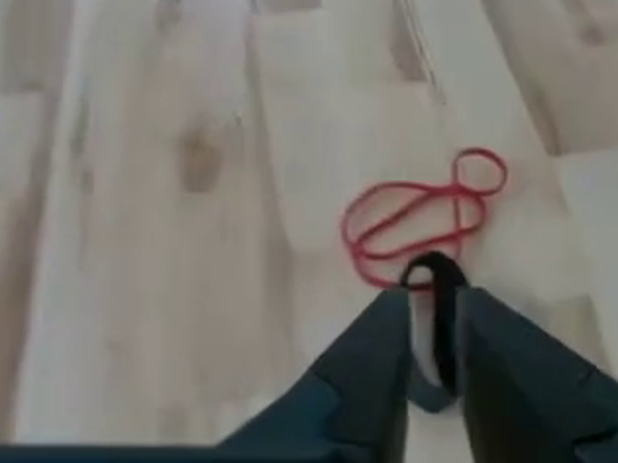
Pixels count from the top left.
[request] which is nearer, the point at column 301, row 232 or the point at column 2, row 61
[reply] point at column 301, row 232
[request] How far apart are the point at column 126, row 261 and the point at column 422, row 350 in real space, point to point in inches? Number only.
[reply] 4.8
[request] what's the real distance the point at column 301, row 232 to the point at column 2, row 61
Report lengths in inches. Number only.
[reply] 7.2
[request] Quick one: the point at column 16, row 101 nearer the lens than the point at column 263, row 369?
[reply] No.
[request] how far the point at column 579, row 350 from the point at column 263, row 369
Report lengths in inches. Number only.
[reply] 4.6
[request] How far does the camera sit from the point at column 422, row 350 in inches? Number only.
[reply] 9.1
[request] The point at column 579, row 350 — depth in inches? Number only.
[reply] 8.9
